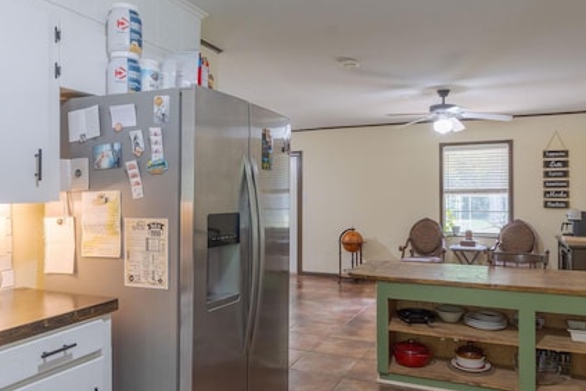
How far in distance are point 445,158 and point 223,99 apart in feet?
17.4

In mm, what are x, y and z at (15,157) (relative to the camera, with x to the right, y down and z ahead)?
(-1037, -142, 1759)

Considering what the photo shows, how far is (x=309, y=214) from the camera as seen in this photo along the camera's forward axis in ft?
24.6

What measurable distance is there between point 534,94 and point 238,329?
4.42 meters

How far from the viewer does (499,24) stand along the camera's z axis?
2.98 meters

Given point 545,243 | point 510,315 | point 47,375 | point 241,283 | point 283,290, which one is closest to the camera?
point 47,375

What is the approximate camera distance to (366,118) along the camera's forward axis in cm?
654

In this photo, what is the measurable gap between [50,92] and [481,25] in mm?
2559

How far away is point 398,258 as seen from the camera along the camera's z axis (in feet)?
22.4

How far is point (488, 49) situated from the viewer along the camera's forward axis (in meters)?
3.47

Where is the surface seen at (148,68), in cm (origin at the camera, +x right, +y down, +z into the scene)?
(-67, -59, 218)

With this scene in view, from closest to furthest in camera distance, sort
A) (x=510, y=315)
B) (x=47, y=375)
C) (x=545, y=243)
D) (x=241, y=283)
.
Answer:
(x=47, y=375), (x=241, y=283), (x=510, y=315), (x=545, y=243)

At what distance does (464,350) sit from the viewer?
3.25m

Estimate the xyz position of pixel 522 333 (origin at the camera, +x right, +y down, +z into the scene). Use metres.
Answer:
(1.44, 0.86, 2.88)

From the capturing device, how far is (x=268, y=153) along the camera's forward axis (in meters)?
2.35

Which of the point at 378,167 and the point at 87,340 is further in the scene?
the point at 378,167

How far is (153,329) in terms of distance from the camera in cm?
183

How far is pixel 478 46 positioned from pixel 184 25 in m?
2.11

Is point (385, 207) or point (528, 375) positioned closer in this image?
point (528, 375)

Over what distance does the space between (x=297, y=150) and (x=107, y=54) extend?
554 cm

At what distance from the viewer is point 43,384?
1.54 m

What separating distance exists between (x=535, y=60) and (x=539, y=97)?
1.59 meters

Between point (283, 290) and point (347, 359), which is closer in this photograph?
point (283, 290)
